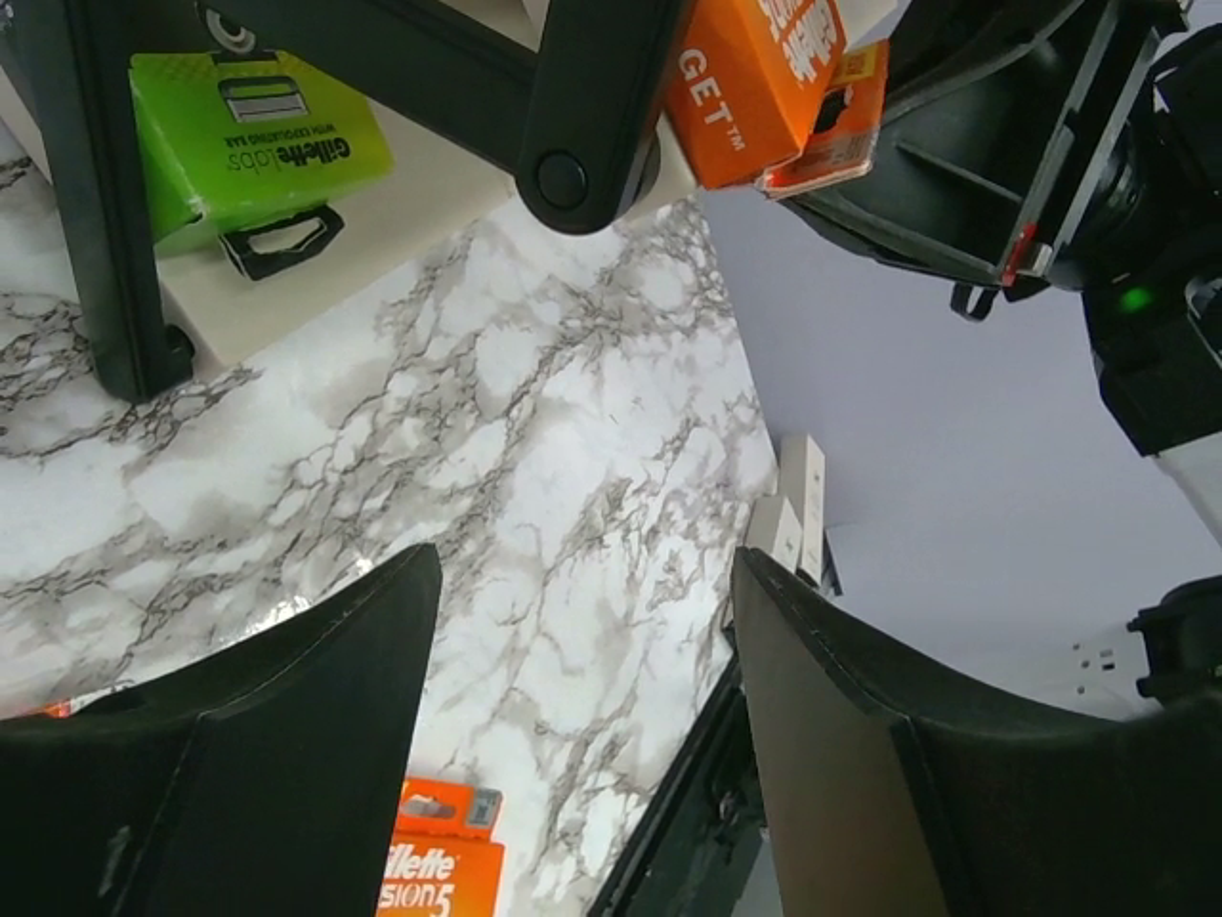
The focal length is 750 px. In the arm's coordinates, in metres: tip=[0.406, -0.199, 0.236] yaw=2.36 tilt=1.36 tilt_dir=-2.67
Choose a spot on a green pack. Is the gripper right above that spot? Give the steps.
Green pack: pixel (252, 142)
Going straight down, the gripper lands at: (102, 627)
Gap right in the picture ≈ -0.018 m, after correcting for the viewing angle (in raw pixels, the point is right of the landing spot)
Gap up in the picture ≈ 0.156 m
Picture right, in the arm's axes = (cos(yaw), sin(yaw)) = (cos(2.36), sin(2.36)) = (-0.710, 0.704)
Picture up, in the arm's axes = (-sin(yaw), cos(yaw)) = (-0.704, -0.710)
Move = gap right · picture right + gap up · picture up = -0.018 · (-0.710, 0.704) + 0.156 · (-0.704, -0.710) = (-0.097, -0.123) m
Goal = tip + move = (0.406, -0.199) + (-0.097, -0.123) = (0.309, -0.322) m
Length of the move = √((-0.097)² + (-0.123)²) = 0.157 m
Lined up (within 0.02 m)? 0.157 ≥ 0.02, so no
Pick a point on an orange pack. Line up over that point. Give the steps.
Orange pack: pixel (757, 58)
Going straight down, the gripper lands at: (102, 627)
Gap right in the picture ≈ -0.008 m, after correcting for the viewing angle (in raw pixels, the point is right of the landing spot)
Gap up in the picture ≈ 0.093 m
Picture right, in the arm's axes = (cos(yaw), sin(yaw)) = (cos(2.36), sin(2.36)) = (-0.710, 0.704)
Picture up, in the arm's axes = (-sin(yaw), cos(yaw)) = (-0.704, -0.710)
Move = gap right · picture right + gap up · picture up = -0.008 · (-0.710, 0.704) + 0.093 · (-0.704, -0.710) = (-0.060, -0.072) m
Goal = tip + move = (0.406, -0.199) + (-0.060, -0.072) = (0.346, -0.271) m
Length of the move = √((-0.060)² + (-0.072)²) = 0.094 m
Lined up before the move (within 0.02 m)? 0.094 ≥ 0.02, so no
